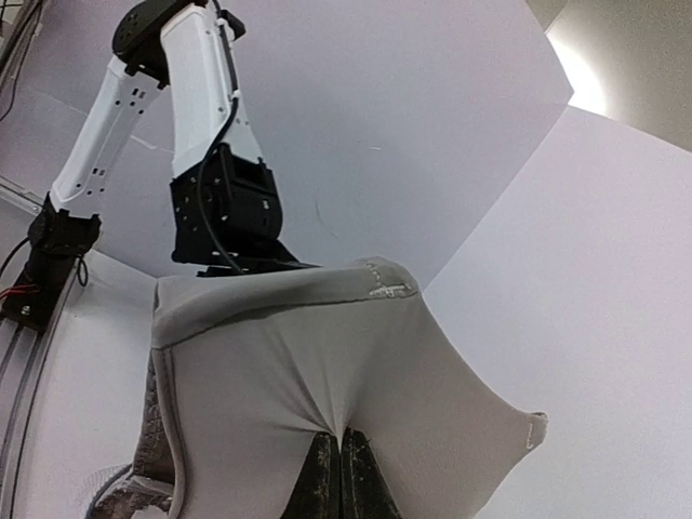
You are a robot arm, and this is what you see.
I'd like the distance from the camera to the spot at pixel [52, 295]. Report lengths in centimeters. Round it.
Maybe 42 centimeters.
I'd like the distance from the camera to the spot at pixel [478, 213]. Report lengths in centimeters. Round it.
Maybe 90 centimeters.
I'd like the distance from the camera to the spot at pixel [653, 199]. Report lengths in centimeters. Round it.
Maybe 58 centimeters.
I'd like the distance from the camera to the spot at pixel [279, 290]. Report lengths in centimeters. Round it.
Maybe 11 centimeters.
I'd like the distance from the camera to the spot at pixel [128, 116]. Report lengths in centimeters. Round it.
Maybe 35 centimeters.
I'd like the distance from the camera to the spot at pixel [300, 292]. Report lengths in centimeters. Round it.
Maybe 11 centimeters.
